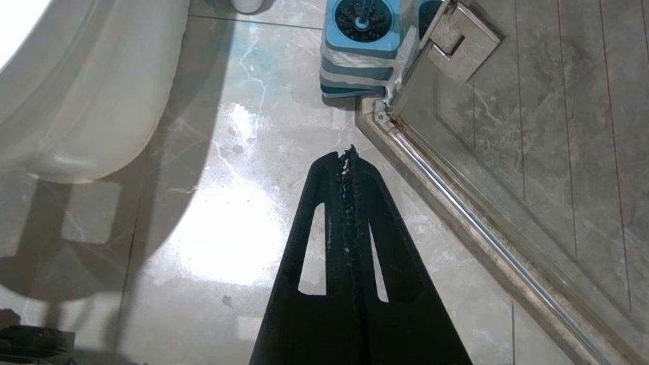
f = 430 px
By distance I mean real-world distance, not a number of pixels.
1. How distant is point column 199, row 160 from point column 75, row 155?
roughly 25.9 cm
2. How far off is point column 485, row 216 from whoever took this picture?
roughly 67.2 cm
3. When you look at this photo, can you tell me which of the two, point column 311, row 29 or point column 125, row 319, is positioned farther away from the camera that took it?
point column 311, row 29
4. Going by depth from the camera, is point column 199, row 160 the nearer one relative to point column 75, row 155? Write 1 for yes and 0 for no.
0
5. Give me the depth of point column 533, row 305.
roughly 65.9 cm
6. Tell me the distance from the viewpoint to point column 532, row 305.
roughly 66.1 cm
